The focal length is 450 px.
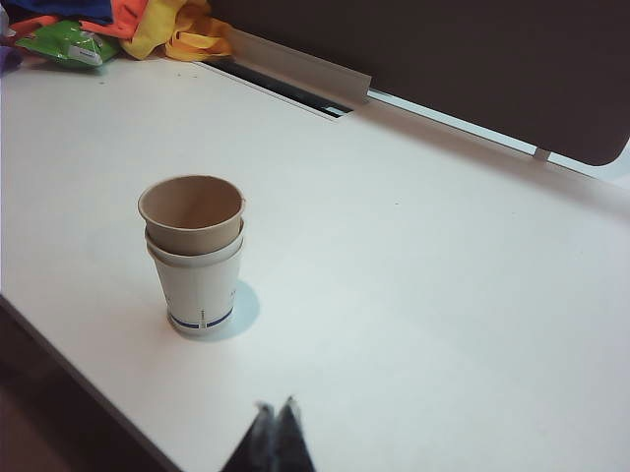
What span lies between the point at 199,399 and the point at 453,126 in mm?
667

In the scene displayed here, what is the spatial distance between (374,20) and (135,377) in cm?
70.7

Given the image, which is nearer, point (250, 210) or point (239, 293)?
point (239, 293)

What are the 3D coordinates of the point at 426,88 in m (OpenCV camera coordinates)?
(0.189, -0.261, 0.799)

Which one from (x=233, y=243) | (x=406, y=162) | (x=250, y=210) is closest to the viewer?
(x=233, y=243)

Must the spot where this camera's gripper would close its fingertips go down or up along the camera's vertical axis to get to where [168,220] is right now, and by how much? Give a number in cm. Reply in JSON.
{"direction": "up", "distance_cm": 4.8}

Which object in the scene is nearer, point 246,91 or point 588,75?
point 588,75

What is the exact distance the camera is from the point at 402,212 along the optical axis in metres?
0.57

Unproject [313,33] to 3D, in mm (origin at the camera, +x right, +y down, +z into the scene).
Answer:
(-14, -394, 882)

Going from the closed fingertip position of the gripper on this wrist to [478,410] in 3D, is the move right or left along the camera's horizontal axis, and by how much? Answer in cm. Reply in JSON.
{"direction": "right", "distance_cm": 13.5}

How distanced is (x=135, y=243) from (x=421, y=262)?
308 mm

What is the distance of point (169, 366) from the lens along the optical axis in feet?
1.17

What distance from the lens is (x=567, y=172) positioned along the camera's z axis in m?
0.72

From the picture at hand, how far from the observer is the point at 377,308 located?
0.43 meters

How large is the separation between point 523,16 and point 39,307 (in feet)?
2.35

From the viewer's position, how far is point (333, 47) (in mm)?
872

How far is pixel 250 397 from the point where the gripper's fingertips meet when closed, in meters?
0.27

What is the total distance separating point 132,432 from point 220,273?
12.7cm

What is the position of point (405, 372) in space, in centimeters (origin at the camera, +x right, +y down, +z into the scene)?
(7.1, 11.6, 37.9)

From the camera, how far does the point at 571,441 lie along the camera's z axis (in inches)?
13.63

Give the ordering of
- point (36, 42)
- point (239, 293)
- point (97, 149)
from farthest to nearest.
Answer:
point (36, 42) > point (97, 149) > point (239, 293)

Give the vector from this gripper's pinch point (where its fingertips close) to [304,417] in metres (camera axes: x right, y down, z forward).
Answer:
(-0.003, 0.100, 0.241)

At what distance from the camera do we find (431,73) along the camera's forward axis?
781 millimetres

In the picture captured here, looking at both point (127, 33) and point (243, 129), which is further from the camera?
point (127, 33)

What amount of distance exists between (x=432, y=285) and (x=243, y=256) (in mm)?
201

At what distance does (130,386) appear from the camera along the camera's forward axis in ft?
1.11

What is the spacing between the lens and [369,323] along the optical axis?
41.8 cm
